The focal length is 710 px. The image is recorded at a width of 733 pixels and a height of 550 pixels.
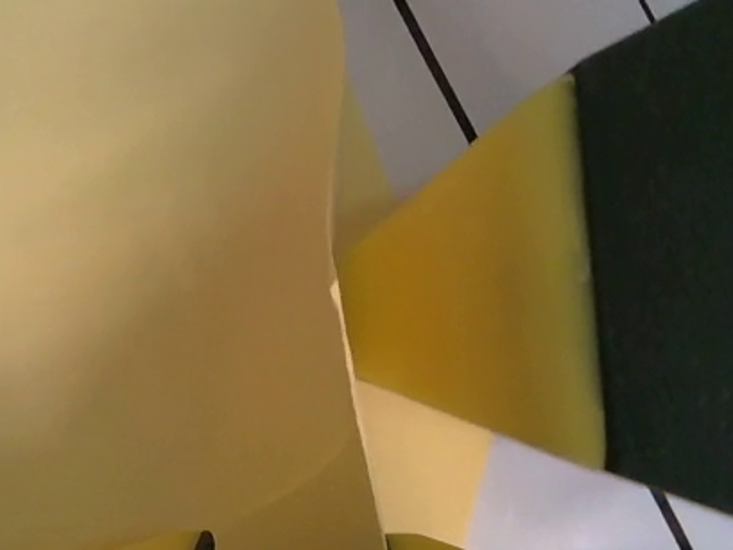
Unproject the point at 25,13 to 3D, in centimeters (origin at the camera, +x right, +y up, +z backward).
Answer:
(-5.5, 4.2, -11.0)

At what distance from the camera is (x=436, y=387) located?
0.079 m

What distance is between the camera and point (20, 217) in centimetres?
10.0

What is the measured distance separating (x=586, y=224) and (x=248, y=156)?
74 mm

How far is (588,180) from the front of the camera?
6.5cm

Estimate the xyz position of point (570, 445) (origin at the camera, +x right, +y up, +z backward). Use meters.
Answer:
(0.017, -0.015, -0.063)

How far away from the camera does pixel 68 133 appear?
10.8 centimetres

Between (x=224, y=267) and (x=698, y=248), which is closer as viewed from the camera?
(x=698, y=248)

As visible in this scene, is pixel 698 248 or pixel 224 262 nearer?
pixel 698 248

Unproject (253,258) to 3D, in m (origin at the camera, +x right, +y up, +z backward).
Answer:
(-0.019, 0.003, -0.119)

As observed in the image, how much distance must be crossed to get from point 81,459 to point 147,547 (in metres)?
0.019

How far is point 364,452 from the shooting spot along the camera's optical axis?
0.392ft

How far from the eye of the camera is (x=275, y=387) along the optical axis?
0.375 feet

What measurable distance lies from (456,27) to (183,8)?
7.0 cm

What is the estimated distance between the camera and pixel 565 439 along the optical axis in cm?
6.3

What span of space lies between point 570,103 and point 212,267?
2.61 inches

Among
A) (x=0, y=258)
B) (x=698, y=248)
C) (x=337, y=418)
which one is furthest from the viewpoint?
(x=337, y=418)

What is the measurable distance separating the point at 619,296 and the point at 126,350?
0.229ft

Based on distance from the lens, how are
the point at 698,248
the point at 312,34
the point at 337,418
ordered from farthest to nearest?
1. the point at 312,34
2. the point at 337,418
3. the point at 698,248

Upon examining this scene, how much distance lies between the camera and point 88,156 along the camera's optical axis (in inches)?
4.27

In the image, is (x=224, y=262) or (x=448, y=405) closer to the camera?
(x=448, y=405)

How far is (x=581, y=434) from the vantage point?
6.3 centimetres
